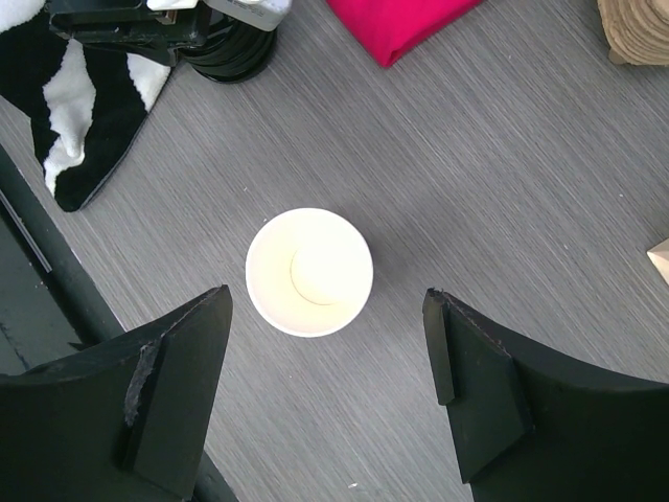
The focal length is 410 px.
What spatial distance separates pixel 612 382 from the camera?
68mm

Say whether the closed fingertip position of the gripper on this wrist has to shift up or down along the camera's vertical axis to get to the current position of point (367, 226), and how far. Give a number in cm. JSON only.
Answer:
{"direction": "up", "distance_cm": 4.0}

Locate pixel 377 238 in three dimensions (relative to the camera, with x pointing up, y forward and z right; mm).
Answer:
(10, 368, 37)

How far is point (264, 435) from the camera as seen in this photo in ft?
1.222

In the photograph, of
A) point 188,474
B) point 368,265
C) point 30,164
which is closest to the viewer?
point 188,474

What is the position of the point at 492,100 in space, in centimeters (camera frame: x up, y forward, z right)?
(13.3, 36.2, 14.0)

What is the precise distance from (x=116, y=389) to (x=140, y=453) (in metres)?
0.018

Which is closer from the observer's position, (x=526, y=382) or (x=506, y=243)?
(x=526, y=382)

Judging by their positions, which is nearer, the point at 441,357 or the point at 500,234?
the point at 441,357

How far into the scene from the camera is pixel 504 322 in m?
0.355

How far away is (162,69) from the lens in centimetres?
37.9

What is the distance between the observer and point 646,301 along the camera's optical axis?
34.4 cm

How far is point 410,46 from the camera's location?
0.360 m

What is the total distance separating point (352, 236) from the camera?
28.1 centimetres

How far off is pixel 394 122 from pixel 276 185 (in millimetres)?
122

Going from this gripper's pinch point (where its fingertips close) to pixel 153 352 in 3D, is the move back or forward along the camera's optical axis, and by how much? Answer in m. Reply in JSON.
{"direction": "back", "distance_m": 0.061}

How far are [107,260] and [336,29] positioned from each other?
30.9cm

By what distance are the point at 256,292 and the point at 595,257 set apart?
0.287m

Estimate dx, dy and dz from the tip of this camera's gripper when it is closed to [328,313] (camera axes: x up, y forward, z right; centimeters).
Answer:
(-2.7, 14.4, -0.2)

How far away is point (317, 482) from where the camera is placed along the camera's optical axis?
36.6 centimetres

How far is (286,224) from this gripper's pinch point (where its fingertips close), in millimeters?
150

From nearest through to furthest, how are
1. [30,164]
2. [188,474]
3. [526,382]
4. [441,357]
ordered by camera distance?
[526,382] < [188,474] < [441,357] < [30,164]

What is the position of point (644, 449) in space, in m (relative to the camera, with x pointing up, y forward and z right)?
(-0.025, 0.051, 0.039)

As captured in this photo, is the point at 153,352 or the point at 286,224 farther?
the point at 286,224

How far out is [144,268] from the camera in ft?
1.276

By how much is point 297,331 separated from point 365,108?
0.214 metres

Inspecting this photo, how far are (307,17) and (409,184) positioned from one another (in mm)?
185
